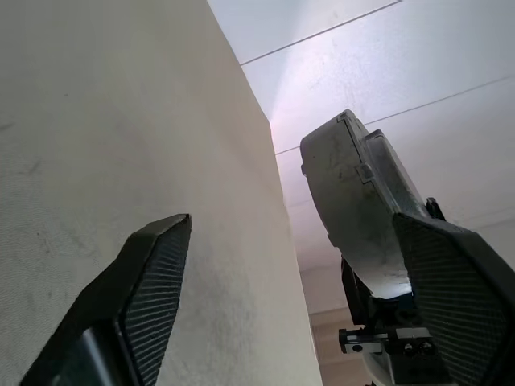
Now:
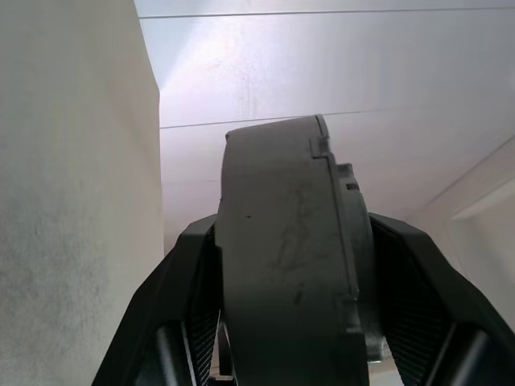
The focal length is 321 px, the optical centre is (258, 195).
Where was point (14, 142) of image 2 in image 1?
[171, 200]
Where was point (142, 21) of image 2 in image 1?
[243, 67]
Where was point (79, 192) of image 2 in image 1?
[220, 229]
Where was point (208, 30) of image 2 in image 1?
[302, 55]
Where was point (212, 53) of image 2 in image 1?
[310, 74]
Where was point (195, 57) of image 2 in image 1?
[295, 82]
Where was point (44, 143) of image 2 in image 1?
[190, 195]
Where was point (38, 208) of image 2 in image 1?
[194, 247]
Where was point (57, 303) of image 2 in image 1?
[219, 323]
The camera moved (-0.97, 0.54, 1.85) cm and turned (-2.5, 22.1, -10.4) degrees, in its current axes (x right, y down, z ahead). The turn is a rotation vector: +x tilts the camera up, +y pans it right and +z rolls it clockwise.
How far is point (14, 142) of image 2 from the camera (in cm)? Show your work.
Same point in image 1: (171, 200)
Lens distortion: too large to triangulate
Depth by eye ≈ 20.5 cm
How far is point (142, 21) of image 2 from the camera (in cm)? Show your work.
Same point in image 1: (243, 67)
Lens distortion: small
Corrected for the turn = (243, 67) rotated by (2.5, -22.1, 10.4) degrees = (138, 26)
Shift in y = 26 - 21 = 5 px, too small to triangulate
Depth by eye ≈ 71.4 cm
